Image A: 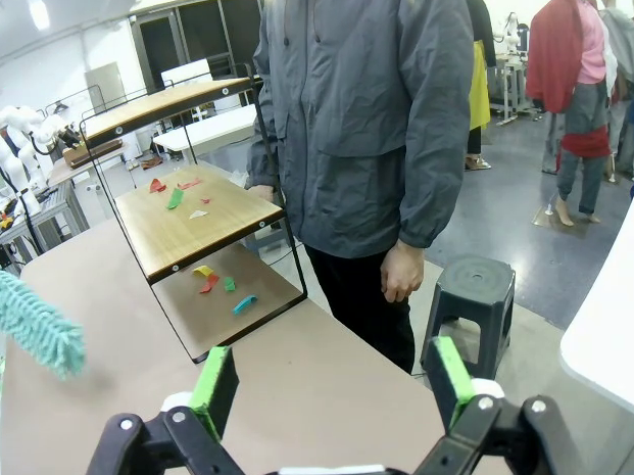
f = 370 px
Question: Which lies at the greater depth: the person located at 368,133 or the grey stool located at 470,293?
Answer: grey stool

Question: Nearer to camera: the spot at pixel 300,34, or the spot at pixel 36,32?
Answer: spot at pixel 300,34

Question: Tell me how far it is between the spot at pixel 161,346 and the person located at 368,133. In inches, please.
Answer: 18.6

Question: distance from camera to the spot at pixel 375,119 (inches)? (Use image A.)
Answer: 21.5

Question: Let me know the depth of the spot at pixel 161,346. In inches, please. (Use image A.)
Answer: 21.3

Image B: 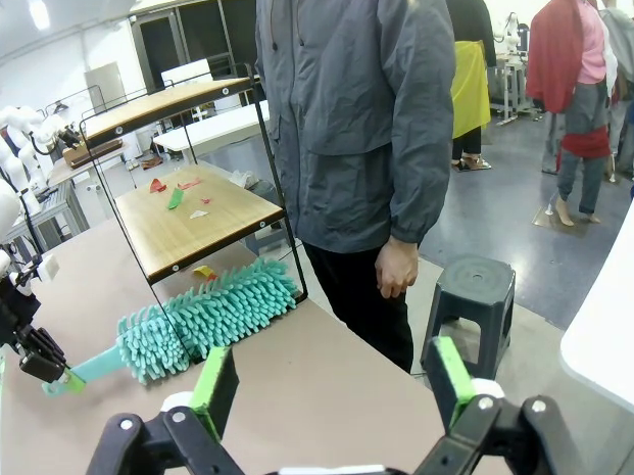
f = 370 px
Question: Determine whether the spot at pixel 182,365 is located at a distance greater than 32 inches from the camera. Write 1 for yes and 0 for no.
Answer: 0

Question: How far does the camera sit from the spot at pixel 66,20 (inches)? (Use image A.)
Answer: 144.2

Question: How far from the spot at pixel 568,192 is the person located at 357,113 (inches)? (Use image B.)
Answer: 75.8

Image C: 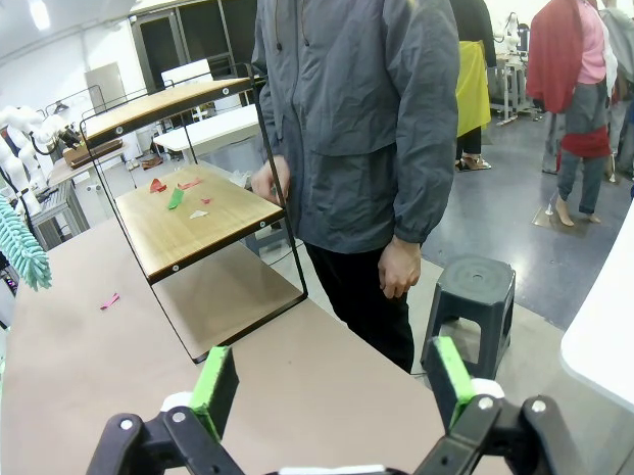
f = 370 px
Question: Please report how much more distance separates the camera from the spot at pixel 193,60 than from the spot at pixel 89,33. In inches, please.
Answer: 67.7

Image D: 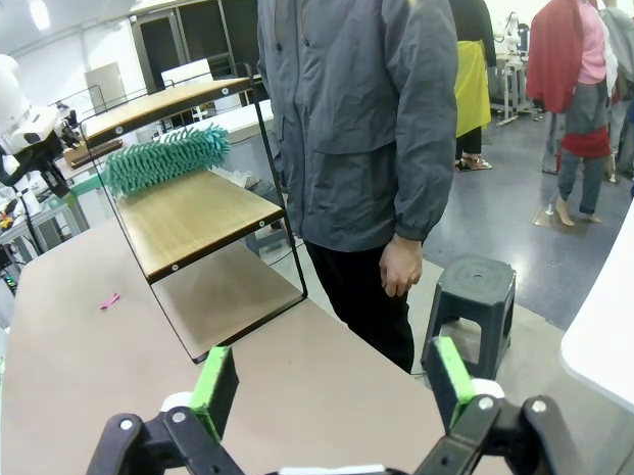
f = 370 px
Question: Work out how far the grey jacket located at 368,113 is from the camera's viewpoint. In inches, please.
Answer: 22.5

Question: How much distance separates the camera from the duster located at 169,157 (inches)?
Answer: 29.2

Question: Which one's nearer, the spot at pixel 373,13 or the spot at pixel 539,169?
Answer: spot at pixel 373,13

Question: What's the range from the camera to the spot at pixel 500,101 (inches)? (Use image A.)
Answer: 155.7

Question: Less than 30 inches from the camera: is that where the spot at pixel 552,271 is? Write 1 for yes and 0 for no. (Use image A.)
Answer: 0

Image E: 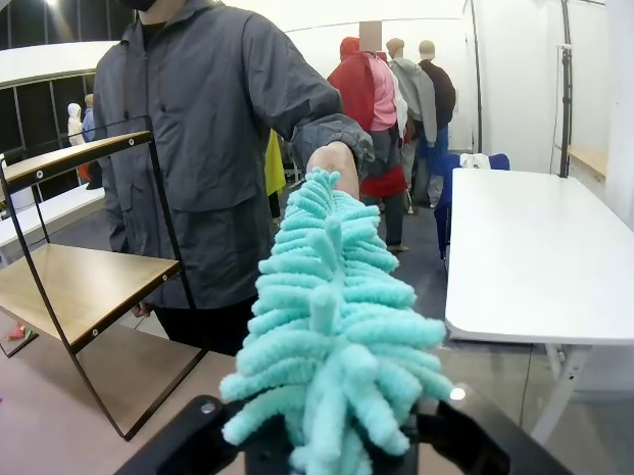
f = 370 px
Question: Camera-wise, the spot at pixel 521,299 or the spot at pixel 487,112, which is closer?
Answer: spot at pixel 521,299

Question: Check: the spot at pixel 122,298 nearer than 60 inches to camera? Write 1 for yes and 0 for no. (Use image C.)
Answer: 1

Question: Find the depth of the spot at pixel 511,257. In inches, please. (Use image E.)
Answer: 28.6

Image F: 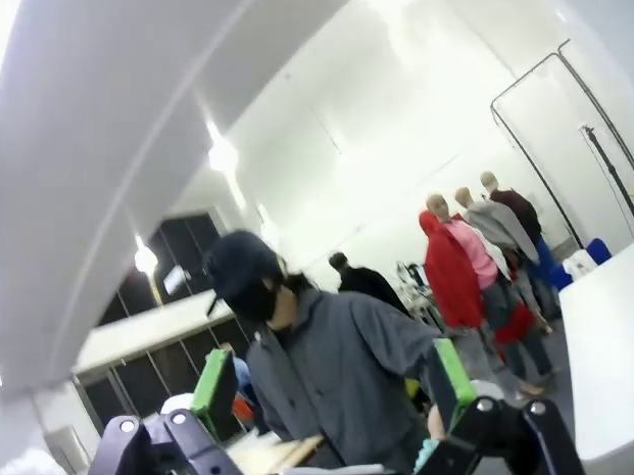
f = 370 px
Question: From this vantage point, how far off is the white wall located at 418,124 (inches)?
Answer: 216.7

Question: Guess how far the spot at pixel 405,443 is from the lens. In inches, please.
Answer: 29.9

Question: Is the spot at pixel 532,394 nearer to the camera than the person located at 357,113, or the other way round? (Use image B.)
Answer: person located at 357,113

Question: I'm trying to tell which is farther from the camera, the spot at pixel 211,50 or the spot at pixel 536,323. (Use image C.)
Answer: spot at pixel 211,50

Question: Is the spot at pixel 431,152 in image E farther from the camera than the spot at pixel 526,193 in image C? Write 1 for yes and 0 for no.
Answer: 1

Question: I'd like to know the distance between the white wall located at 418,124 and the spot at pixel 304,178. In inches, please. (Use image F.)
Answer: 89.6

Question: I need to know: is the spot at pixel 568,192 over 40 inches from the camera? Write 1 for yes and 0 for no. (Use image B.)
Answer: 1

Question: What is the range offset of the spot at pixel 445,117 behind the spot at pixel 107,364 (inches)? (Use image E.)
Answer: 94.8

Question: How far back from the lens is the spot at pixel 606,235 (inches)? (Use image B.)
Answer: 67.0

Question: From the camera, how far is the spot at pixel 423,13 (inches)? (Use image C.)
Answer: 17.7

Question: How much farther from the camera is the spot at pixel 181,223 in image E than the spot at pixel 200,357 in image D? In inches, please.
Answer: 5.2

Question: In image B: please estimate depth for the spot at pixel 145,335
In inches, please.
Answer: 18.2

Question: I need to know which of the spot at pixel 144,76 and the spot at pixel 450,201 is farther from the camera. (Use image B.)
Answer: spot at pixel 144,76

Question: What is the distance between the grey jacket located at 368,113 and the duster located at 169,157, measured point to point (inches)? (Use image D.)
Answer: 17.1

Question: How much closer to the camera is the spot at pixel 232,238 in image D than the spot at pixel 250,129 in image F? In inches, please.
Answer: 258.6

